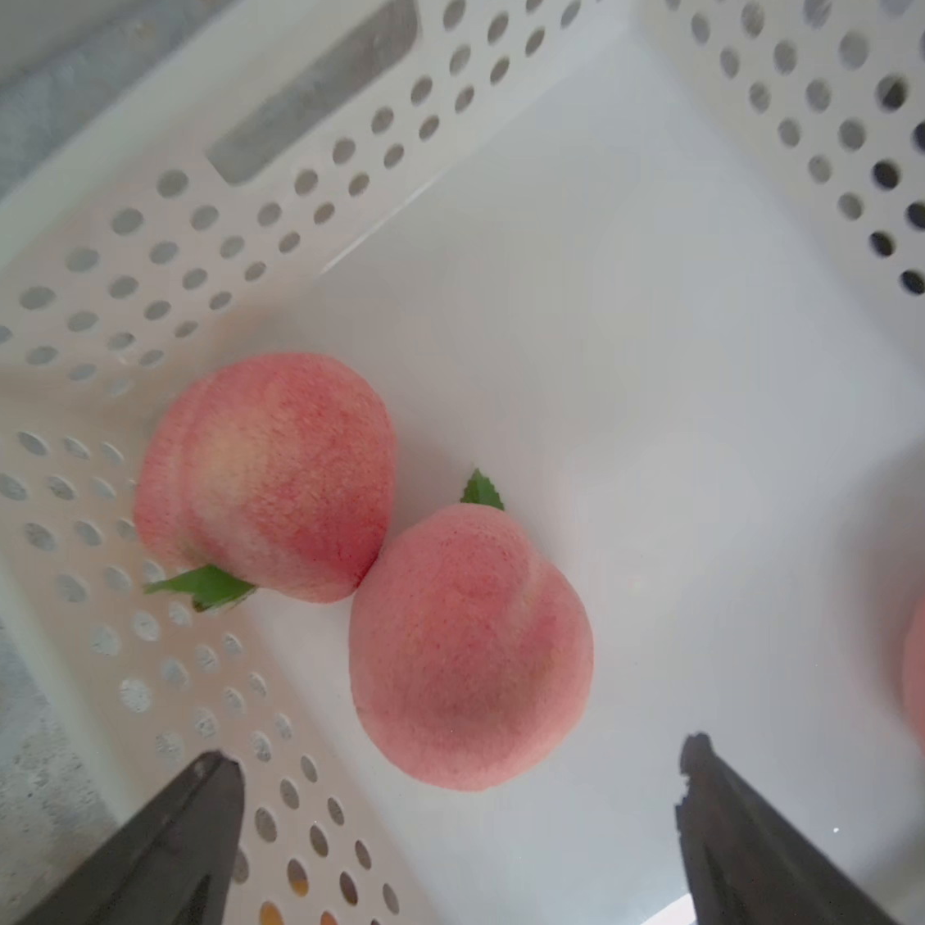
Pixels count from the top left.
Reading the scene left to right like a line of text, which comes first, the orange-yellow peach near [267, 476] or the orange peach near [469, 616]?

the orange-yellow peach

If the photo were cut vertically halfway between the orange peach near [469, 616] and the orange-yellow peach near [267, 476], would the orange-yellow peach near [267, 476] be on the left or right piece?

left

